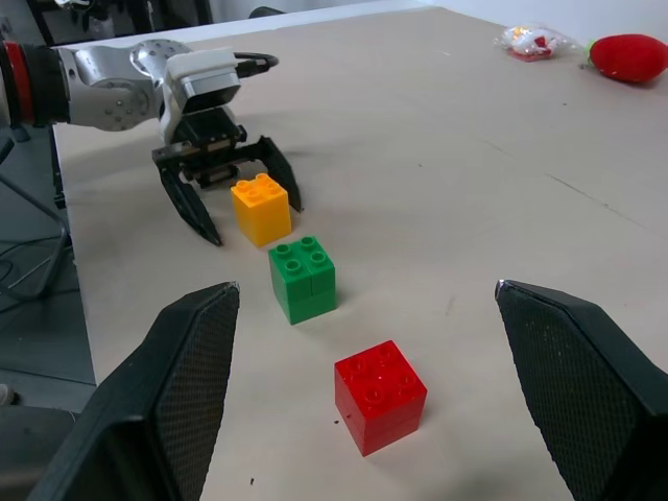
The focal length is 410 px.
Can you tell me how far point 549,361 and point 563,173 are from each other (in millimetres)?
333

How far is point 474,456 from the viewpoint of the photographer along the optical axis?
180 millimetres

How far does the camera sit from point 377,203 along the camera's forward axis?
1.085ft

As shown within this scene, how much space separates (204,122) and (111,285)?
131mm

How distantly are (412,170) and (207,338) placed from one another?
32.0cm

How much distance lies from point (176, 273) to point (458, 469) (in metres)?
0.203

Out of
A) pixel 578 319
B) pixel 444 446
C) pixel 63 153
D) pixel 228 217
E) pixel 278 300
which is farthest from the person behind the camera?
pixel 63 153

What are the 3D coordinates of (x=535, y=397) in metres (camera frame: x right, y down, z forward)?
(0.042, 0.030, 0.085)

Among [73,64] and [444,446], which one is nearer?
[444,446]

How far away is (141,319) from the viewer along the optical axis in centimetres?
24.7

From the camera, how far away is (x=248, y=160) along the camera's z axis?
0.341 metres

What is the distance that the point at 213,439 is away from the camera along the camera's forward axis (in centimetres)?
8.0

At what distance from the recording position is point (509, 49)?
0.641 metres

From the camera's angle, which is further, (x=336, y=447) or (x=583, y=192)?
(x=583, y=192)

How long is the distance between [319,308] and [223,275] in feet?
0.245

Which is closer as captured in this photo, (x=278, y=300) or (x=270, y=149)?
(x=278, y=300)

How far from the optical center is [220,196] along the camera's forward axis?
0.345m

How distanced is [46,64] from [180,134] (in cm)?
10.5

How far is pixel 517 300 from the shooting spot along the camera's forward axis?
91 mm

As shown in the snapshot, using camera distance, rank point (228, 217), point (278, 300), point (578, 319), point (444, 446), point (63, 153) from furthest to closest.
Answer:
1. point (63, 153)
2. point (228, 217)
3. point (278, 300)
4. point (444, 446)
5. point (578, 319)

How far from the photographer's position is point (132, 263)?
0.941ft

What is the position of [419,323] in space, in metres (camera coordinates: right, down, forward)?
(0.051, 0.042, 0.238)

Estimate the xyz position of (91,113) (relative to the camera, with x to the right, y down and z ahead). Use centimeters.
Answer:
(-18.5, -10.5, 31.7)
